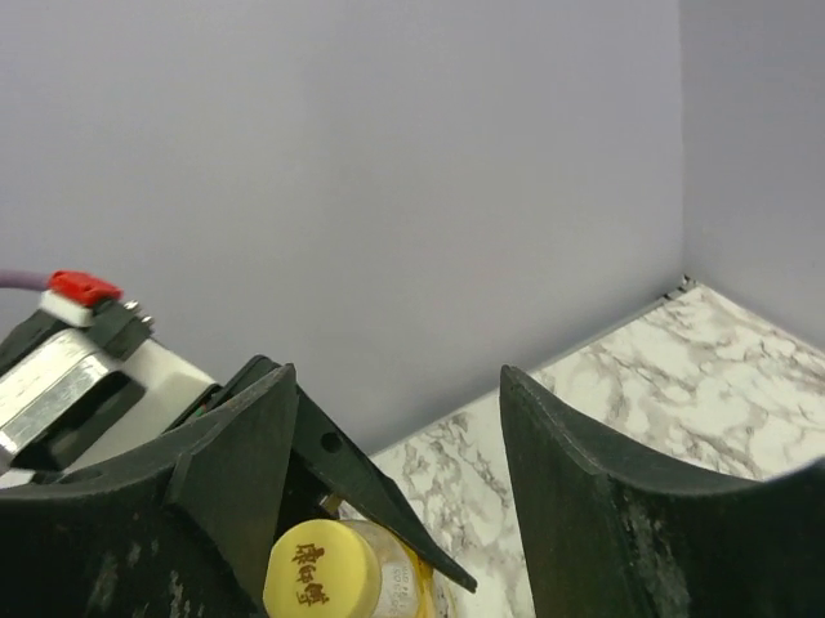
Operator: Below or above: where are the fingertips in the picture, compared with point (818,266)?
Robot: below
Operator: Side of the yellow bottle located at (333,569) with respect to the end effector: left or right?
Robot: left
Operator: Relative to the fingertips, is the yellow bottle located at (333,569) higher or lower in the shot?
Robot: lower
